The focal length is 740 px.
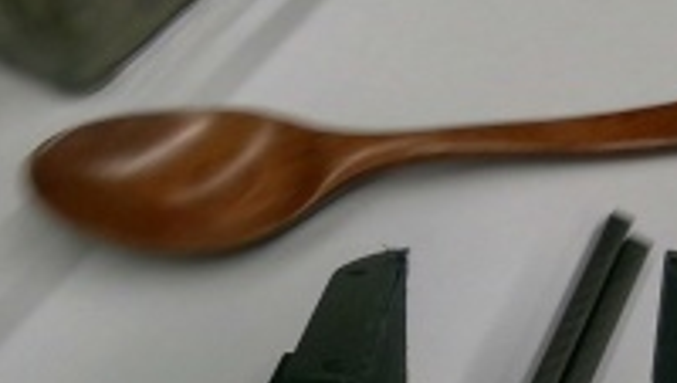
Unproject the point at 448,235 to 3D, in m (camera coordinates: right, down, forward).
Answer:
(0.028, 0.011, 0.182)

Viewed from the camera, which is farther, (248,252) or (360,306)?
(248,252)

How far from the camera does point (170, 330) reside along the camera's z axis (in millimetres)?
172

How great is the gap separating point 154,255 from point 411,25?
0.336 ft

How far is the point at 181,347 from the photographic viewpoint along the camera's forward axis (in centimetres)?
16.9

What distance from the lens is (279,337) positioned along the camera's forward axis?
168 mm

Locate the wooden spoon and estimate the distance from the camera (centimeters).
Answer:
[313,167], 18.3 centimeters

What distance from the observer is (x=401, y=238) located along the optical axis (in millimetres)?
182

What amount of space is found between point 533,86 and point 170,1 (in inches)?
4.15

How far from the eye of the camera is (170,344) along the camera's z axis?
17.0cm

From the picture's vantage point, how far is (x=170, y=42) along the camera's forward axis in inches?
8.93

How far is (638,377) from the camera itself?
156 mm

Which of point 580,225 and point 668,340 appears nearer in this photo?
point 668,340

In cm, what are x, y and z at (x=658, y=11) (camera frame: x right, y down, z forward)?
(10.2, -5.8, 22.8)

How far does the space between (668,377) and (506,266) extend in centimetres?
8.8

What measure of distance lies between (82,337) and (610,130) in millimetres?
139

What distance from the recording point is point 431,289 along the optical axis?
6.82 inches
